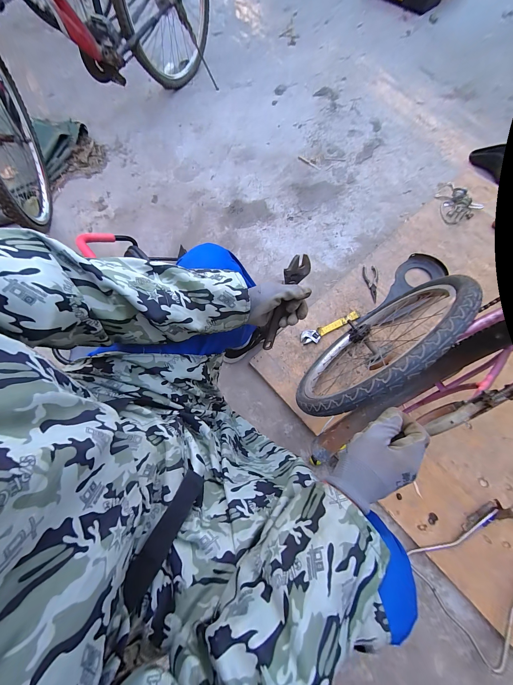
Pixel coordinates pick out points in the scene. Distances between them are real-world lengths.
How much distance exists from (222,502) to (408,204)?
130.4 centimetres

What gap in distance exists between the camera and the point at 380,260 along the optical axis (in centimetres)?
98.1

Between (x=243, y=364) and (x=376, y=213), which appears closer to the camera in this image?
(x=243, y=364)

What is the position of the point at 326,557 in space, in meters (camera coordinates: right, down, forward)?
(0.071, 0.218, 0.252)

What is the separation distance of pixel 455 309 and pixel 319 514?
0.393 meters

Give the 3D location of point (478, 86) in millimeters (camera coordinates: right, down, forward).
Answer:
(1149, -1324, 1287)

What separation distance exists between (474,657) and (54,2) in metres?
2.280

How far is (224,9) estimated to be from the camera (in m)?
1.645

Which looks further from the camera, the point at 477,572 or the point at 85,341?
the point at 477,572

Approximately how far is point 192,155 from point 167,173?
0.159 meters

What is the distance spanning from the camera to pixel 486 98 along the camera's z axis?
4.126ft

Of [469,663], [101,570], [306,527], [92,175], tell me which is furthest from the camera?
[92,175]

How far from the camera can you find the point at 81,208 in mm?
1152

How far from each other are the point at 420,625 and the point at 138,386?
939 mm

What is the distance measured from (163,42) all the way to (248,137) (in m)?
0.675

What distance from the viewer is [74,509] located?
0.636ft

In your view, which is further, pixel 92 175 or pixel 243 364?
pixel 92 175

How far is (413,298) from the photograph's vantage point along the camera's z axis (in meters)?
0.681

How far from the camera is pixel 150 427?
373mm

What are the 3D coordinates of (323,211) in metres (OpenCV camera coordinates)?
(0.296, -0.577, 1.095)

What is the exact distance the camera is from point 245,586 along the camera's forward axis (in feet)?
0.863

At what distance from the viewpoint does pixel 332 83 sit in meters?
1.366

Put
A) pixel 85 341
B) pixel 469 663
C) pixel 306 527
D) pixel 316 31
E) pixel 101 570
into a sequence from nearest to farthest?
pixel 101 570 < pixel 306 527 < pixel 85 341 < pixel 469 663 < pixel 316 31
